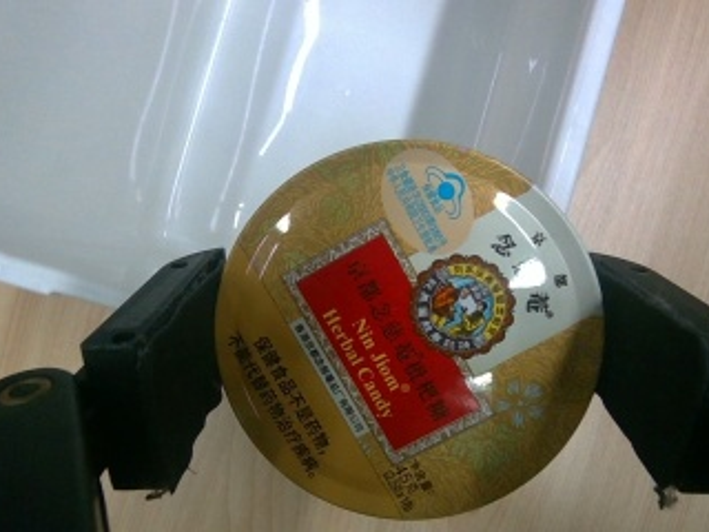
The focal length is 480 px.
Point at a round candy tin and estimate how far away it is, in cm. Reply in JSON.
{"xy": [410, 322], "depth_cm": 8.3}
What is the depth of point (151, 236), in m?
0.255
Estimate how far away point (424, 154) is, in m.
0.081
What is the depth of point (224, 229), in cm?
25.7
